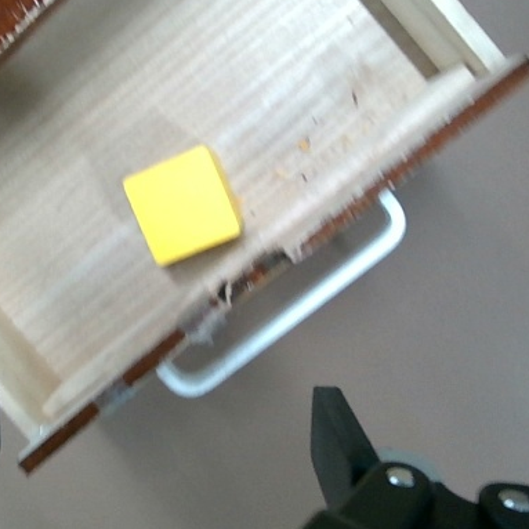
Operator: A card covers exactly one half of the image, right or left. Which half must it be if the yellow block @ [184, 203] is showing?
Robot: right
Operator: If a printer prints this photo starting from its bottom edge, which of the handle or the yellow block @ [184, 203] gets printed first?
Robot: the handle
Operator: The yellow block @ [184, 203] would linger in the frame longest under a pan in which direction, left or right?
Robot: left
